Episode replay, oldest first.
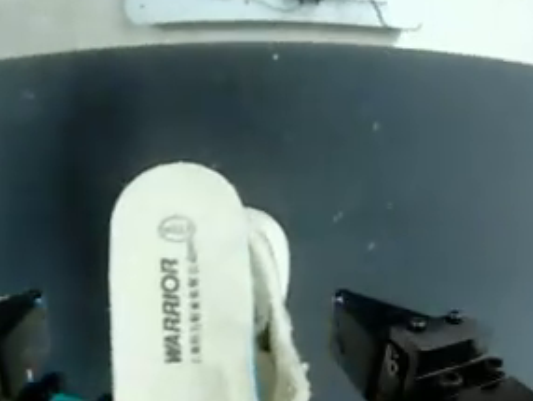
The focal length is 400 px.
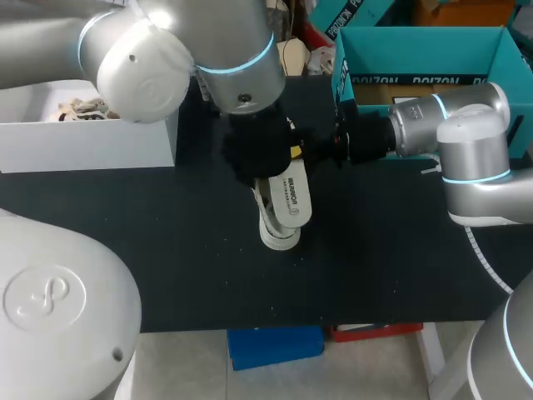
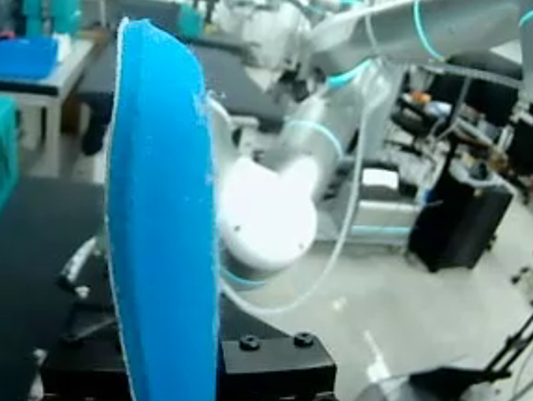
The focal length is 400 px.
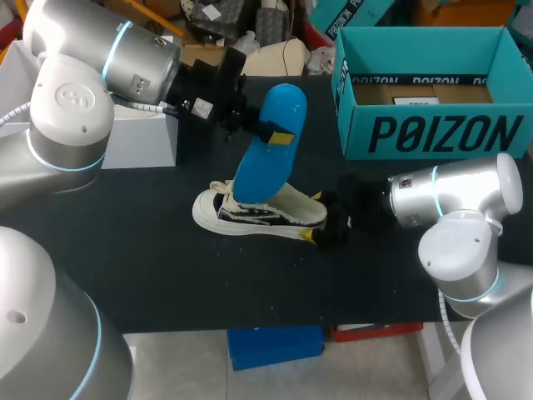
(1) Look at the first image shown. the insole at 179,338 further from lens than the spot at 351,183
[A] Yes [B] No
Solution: [B]
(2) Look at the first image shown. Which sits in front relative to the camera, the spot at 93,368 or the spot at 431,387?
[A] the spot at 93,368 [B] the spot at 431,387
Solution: [B]
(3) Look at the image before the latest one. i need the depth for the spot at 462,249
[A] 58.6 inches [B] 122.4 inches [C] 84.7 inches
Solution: [C]
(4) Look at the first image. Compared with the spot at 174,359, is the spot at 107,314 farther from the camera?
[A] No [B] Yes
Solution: [B]
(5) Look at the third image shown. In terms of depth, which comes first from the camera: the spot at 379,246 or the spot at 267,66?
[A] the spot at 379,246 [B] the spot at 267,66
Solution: [A]
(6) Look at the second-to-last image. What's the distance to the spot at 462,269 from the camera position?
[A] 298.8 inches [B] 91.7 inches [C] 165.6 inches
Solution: [B]
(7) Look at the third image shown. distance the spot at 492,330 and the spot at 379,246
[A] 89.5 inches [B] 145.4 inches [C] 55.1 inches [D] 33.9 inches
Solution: [D]
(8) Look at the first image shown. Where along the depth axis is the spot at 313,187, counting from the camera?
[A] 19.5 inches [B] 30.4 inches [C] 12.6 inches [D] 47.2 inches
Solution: [C]
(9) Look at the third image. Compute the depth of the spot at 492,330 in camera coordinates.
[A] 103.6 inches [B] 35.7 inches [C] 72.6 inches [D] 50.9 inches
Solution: [C]
